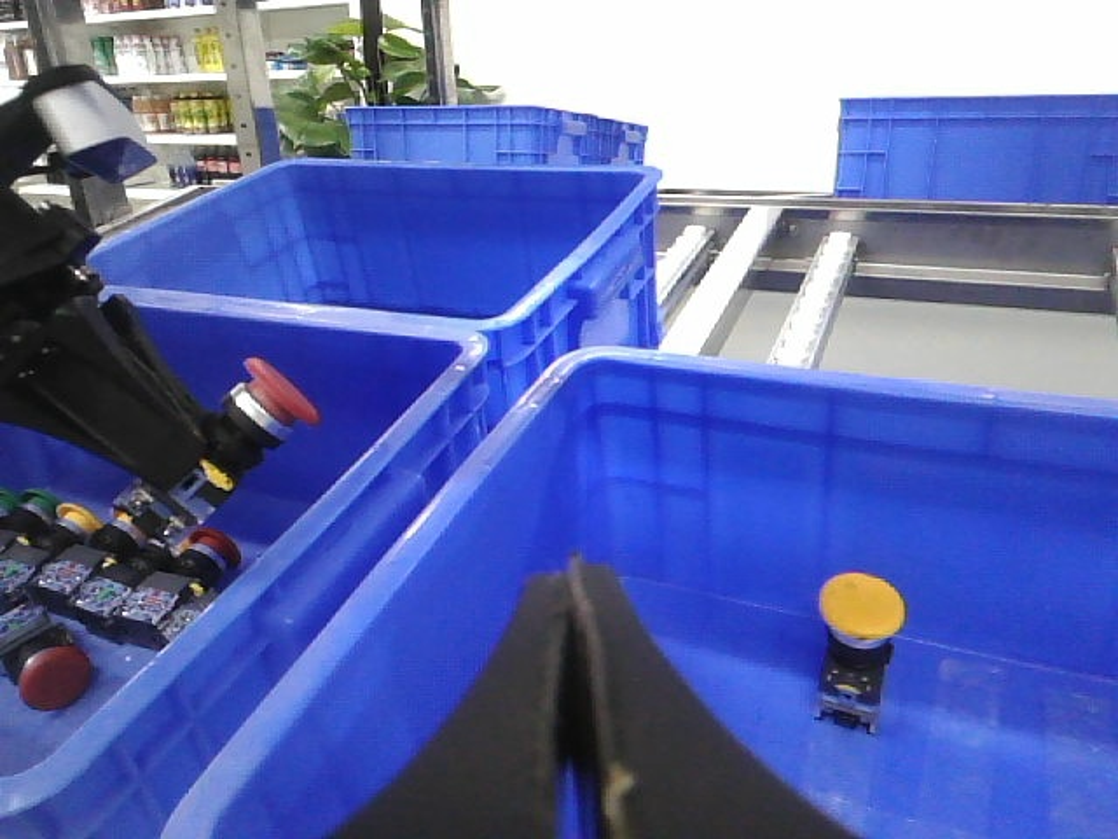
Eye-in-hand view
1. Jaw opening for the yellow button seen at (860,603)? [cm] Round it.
4 centimetres wide.
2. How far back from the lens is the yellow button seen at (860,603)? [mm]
The camera is 404 millimetres from the yellow button seen at (860,603).
